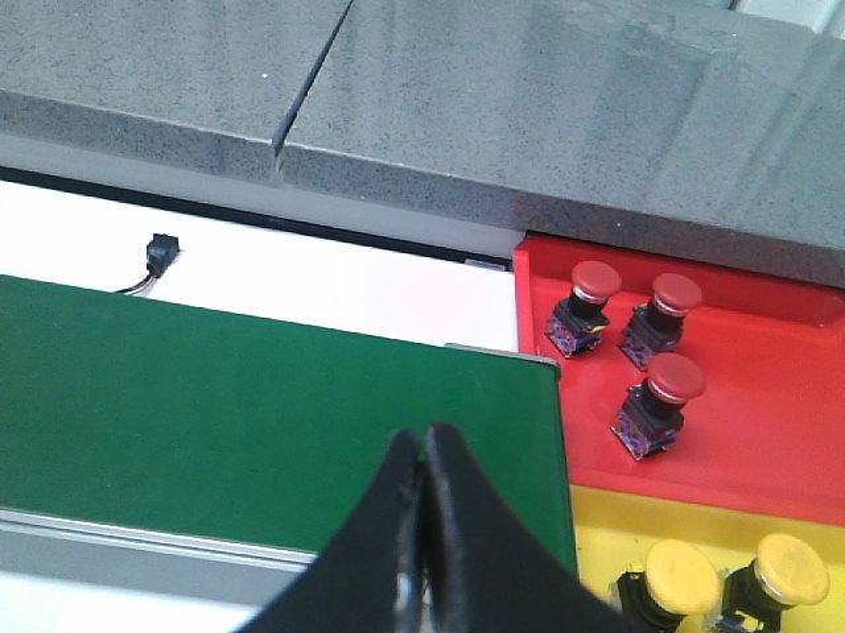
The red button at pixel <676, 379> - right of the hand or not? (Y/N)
Y

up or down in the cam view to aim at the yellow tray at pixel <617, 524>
The answer is down.

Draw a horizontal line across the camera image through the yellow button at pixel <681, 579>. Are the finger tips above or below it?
The finger tips appear above the yellow button at pixel <681, 579> in the camera image.

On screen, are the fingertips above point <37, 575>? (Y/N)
Y.

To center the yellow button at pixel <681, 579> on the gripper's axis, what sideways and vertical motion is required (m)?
The offset is 0.127 m to the right and 0.174 m down.

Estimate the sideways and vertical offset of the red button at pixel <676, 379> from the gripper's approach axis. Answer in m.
The alignment correction needed for the red button at pixel <676, 379> in the end effector's frame is 0.163 m to the right and 0.126 m down.

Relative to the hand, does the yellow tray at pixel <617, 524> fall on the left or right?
Pretty sure it's right.

